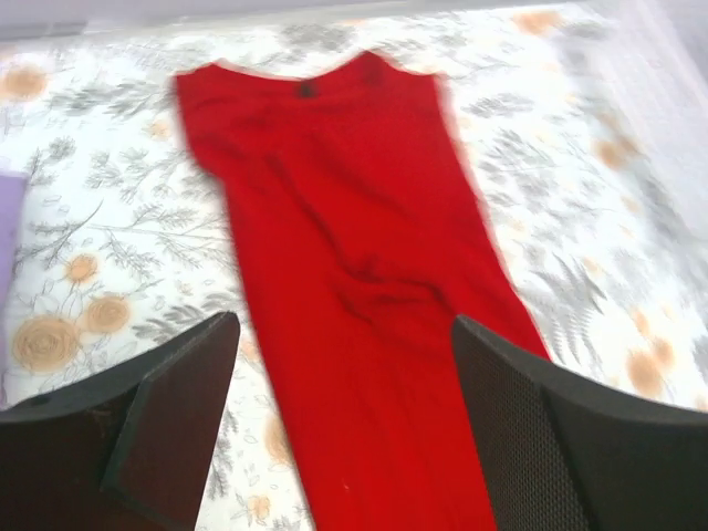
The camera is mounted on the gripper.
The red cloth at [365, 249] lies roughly 24 cm from the fingertips.
